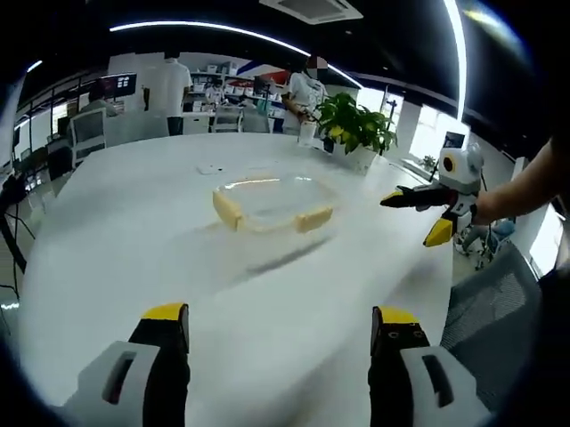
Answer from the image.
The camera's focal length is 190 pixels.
3D distance between the surface at 334,236 and the surface at 331,229	2.1 centimetres
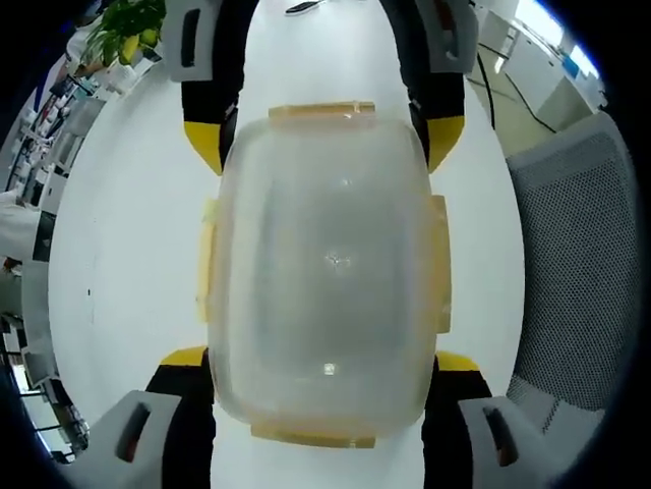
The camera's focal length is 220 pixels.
3D distance between the surface at 176,199 and the surface at 288,74	20.7 centimetres
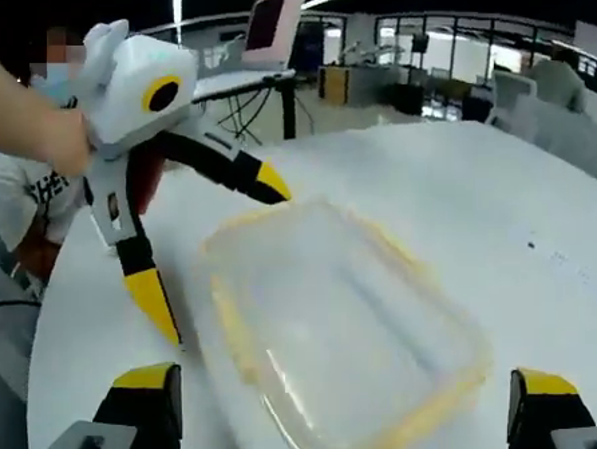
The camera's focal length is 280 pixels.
3D distance between the surface at 133,441 and the surface at 130,196	15.0 centimetres
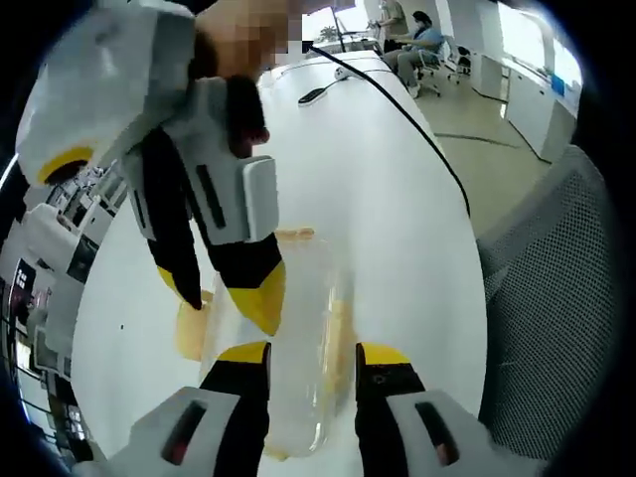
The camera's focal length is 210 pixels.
3D distance between the surface at 467,168 and the surface at 322,312	172.7 centimetres
